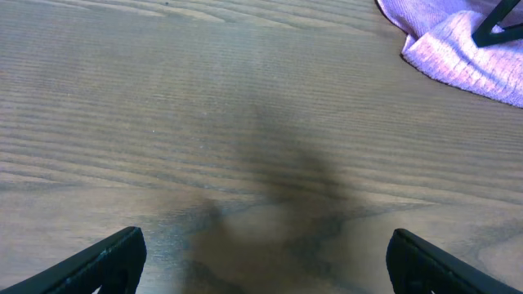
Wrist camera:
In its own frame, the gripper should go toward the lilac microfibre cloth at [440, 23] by 172 millimetres right and 68 millimetres up.
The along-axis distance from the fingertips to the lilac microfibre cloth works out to 212 millimetres.
